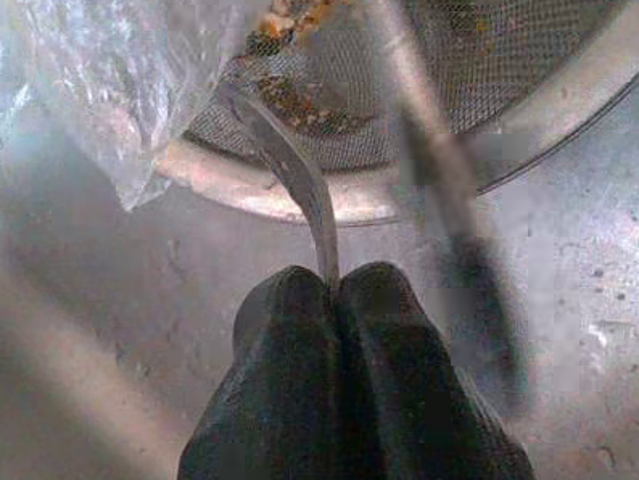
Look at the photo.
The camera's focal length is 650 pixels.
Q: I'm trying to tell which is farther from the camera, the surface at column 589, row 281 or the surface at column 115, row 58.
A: the surface at column 589, row 281
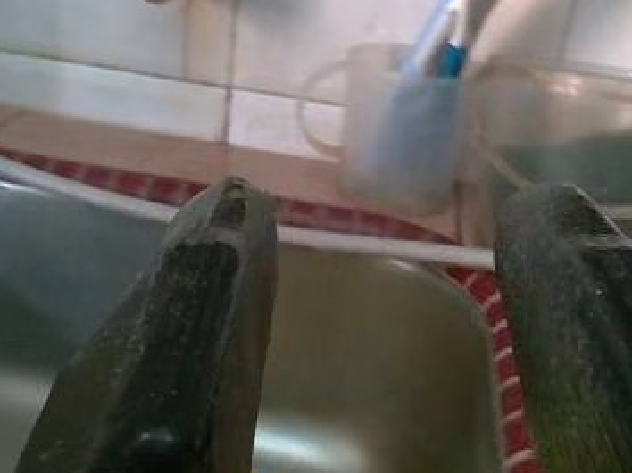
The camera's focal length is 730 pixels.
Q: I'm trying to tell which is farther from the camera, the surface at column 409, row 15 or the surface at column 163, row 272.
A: the surface at column 409, row 15
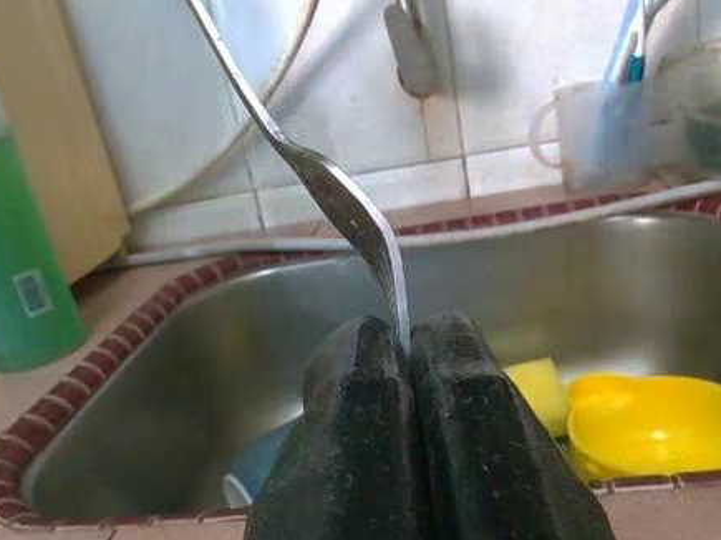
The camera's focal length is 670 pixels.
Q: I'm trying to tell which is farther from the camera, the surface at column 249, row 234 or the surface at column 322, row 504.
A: the surface at column 249, row 234
